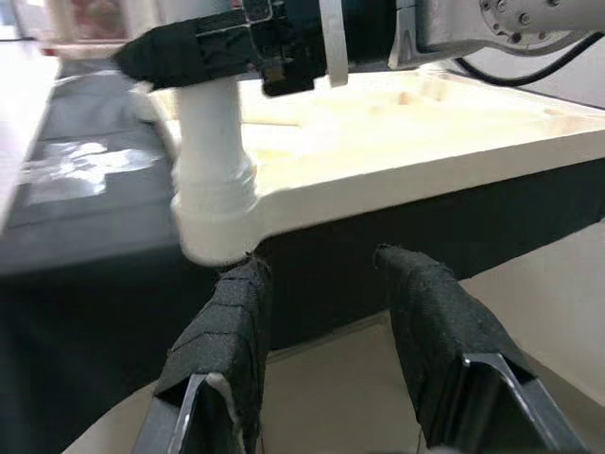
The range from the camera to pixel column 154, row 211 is 0.282 meters.
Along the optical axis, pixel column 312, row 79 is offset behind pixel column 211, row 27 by 0.028 meters.
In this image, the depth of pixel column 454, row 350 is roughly 0.064 meters.
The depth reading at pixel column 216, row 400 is 0.062 meters.
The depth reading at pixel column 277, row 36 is 0.182 meters.
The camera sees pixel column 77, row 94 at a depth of 0.528 meters.
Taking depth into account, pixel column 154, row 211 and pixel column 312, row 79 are 0.153 meters apart.
